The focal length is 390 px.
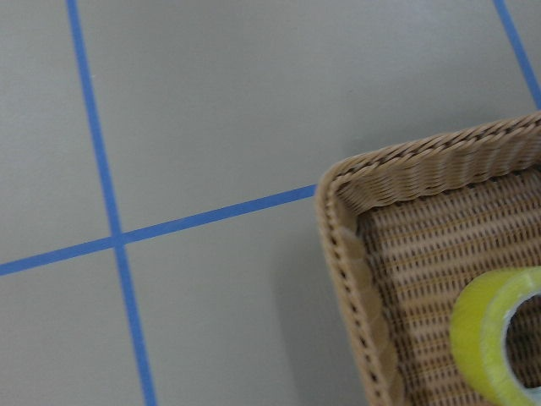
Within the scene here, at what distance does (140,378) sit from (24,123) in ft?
0.852

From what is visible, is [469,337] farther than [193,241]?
No

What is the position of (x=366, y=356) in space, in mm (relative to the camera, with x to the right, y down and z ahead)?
(66, 105, 270)

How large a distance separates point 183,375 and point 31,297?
152mm

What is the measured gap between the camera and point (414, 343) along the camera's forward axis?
0.323m

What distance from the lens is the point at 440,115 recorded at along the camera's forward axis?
1.188 feet

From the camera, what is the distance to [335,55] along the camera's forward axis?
1.227 feet

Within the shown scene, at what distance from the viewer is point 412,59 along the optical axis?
37.1 cm

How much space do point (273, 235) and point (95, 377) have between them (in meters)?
0.195

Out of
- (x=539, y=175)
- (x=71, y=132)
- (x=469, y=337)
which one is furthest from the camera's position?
(x=71, y=132)

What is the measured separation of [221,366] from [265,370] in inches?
1.45

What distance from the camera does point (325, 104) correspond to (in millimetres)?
367

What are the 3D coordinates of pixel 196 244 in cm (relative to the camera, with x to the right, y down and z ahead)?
(-6.6, 3.6, 35.0)

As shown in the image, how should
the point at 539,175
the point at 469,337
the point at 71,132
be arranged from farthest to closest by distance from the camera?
the point at 71,132
the point at 539,175
the point at 469,337

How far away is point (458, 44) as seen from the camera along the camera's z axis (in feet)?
1.221

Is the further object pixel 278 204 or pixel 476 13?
pixel 476 13

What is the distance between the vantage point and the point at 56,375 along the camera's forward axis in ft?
1.105

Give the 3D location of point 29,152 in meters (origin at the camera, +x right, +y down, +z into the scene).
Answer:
(-0.226, -0.049, 0.367)

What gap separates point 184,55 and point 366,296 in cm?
27.6

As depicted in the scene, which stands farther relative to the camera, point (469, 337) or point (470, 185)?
point (470, 185)

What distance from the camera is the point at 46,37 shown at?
384mm

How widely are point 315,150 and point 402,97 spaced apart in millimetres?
96

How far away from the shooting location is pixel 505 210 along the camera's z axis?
1.095 ft
